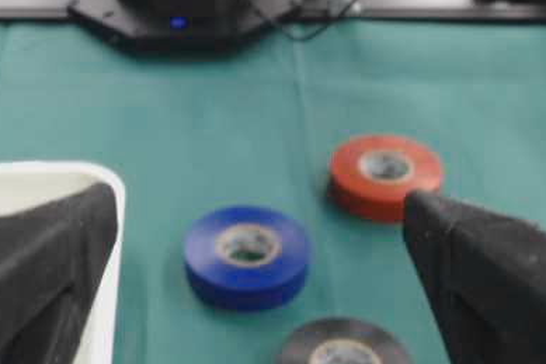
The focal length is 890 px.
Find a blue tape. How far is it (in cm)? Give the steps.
Location: (229, 278)
Opposite edges: (185, 258), (308, 258)
Span in the image = 308 - 185 = 123 px
Physical span: about 7.1 cm
Depth = focal length * physical span / span in the image = 890 * 7.1 / 123 = 51.4 cm
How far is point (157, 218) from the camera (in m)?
0.573
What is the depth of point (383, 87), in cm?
72.1
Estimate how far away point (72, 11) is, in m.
0.768
